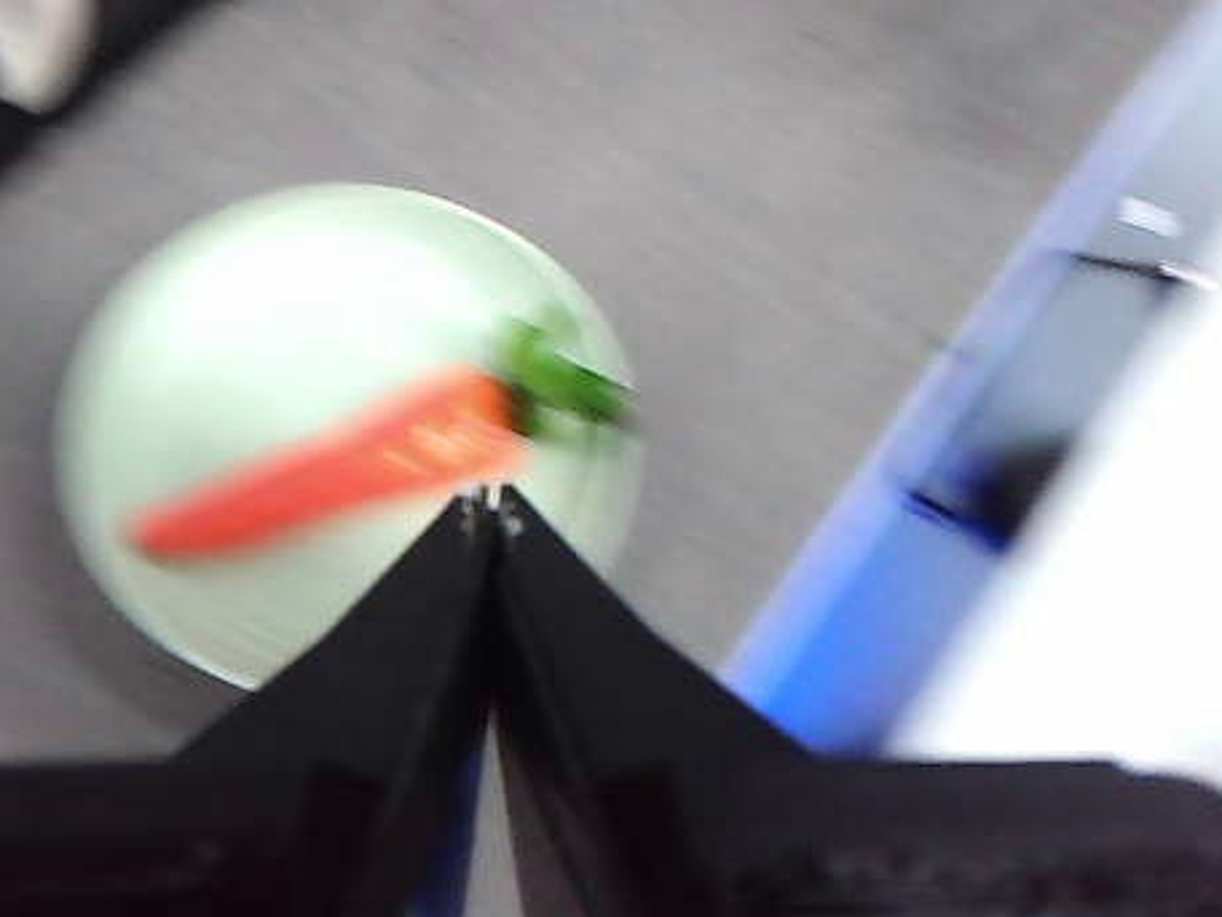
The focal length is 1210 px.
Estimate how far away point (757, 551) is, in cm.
44.4
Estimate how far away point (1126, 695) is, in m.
0.408
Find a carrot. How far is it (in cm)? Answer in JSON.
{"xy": [443, 433], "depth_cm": 45.9}
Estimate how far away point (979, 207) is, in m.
0.519
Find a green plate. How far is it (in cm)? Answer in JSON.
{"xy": [298, 304], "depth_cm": 49.6}
